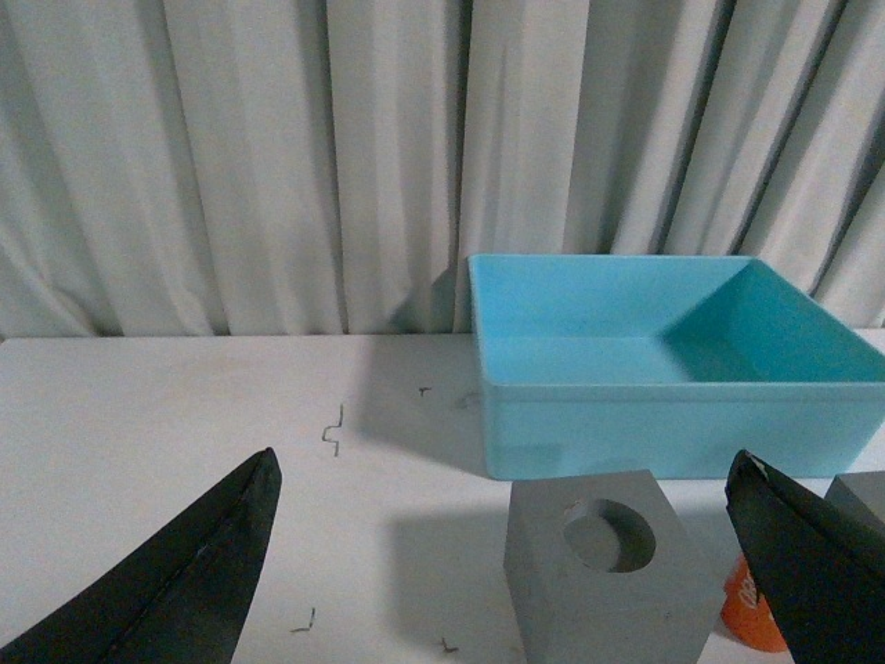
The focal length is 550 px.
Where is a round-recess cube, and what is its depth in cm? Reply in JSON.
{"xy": [602, 580], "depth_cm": 27.7}
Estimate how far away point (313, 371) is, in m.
0.576
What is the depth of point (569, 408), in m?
0.394
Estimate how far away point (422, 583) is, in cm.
36.6
